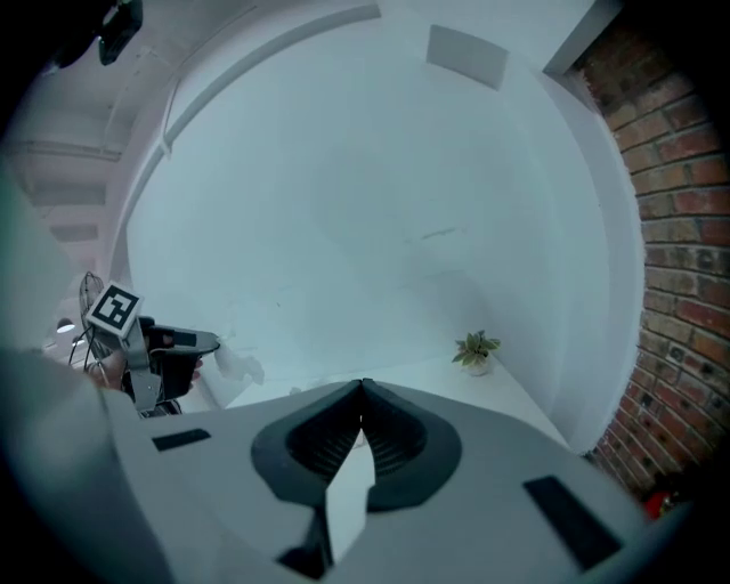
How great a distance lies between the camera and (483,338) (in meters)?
0.296

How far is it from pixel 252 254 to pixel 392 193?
1.379 ft

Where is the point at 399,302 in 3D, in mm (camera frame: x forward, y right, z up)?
(405, 83, -21)

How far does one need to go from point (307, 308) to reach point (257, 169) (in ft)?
1.462

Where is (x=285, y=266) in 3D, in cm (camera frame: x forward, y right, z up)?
(43.6, -21.3, 7.4)

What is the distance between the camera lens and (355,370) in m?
0.460

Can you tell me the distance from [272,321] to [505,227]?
26.57 inches

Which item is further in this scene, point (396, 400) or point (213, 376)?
point (213, 376)

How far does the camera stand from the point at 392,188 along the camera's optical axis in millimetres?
358

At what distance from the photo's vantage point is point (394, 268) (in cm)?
39.3

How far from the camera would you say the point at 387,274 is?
15.66 inches

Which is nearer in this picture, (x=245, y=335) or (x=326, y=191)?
(x=326, y=191)

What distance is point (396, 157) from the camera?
34.1 cm

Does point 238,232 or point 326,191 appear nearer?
point 326,191

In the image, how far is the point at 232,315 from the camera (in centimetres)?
50.4

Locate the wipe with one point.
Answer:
(236, 366)

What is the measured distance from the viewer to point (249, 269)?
45.9 centimetres

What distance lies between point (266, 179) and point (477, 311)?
2.190 feet
